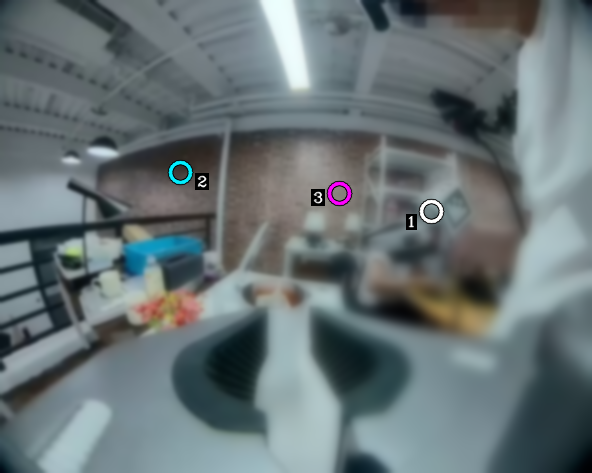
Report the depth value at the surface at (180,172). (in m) approx. 2.62 m
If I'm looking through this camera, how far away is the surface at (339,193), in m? approx. 2.29 m
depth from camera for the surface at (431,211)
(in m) approx. 0.23 m
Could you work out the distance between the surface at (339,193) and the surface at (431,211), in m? approx. 2.18 m
